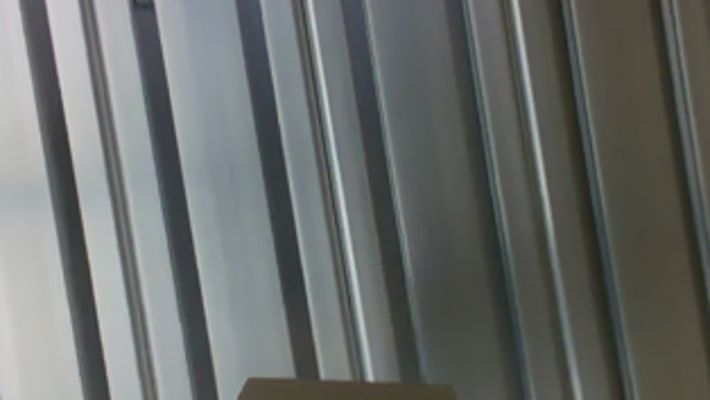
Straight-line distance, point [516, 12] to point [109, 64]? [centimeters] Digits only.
15.7
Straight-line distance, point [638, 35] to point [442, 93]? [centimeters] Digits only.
8.1
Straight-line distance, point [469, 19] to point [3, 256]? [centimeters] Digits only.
19.9
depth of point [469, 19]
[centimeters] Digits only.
39.5
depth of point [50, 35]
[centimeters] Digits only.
38.5
